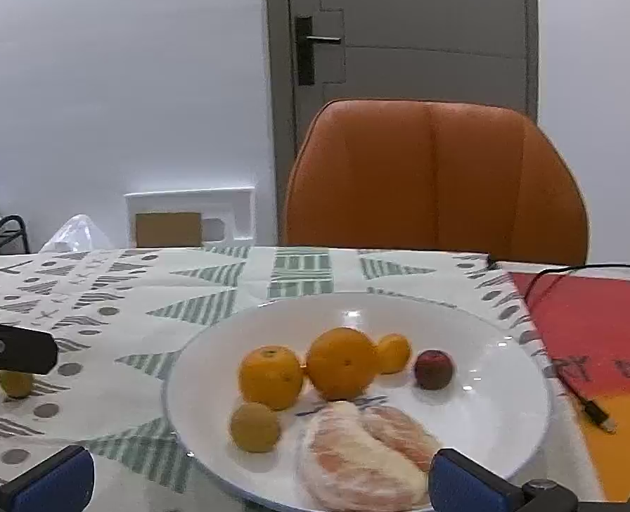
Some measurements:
- far object the point at (302, 257) vs the point at (94, 418): the point at (302, 257)
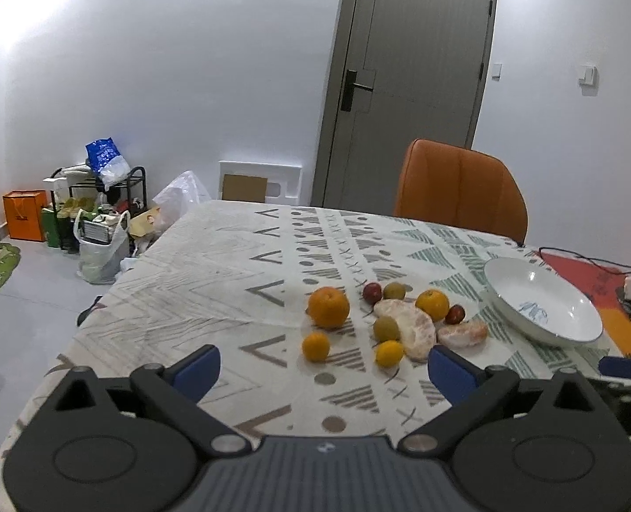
- far object the point at (344, 362) vs the point at (543, 47): the point at (543, 47)
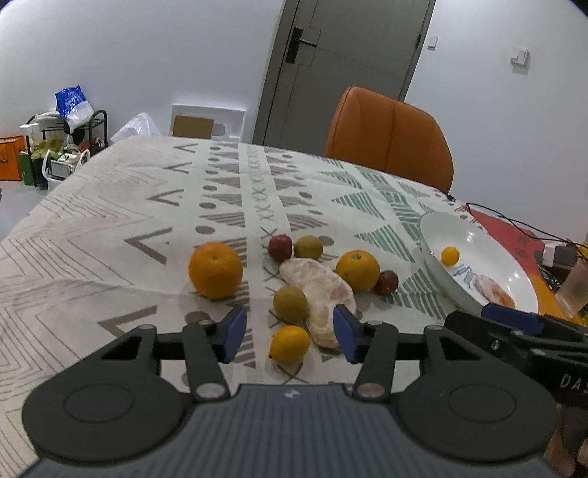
- far object the point at (284, 154) vs the point at (114, 136): the point at (114, 136)
